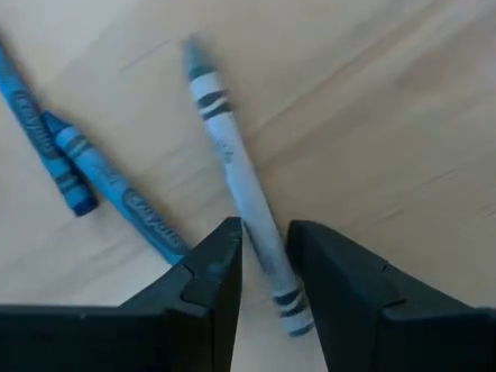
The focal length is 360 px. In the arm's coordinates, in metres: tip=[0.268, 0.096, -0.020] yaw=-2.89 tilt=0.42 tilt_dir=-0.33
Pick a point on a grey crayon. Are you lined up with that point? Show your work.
Grey crayon: at (231, 157)
Where the gripper would land: (278, 236)
Offset right in the image: about -0.010 m
Offset up in the image: about 0.024 m
Image right, in the arm's axes = (cos(yaw), sin(yaw)) = (cos(-2.89), sin(-2.89)) = (-0.969, -0.249)
Image up, in the arm's axes = (-sin(yaw), cos(yaw)) = (0.249, -0.969)
Move = offset right * image right + offset up * image up = -0.010 * (-0.969, -0.249) + 0.024 * (0.249, -0.969) = (0.016, -0.021) m
Goal = tip + move = (0.268, 0.096) + (0.016, -0.021) = (0.284, 0.075) m
Length of the move = sqrt(0.016^2 + (-0.021)^2) = 0.026 m
Lined up (within 0.02 m)? 0.026 >= 0.02, so no
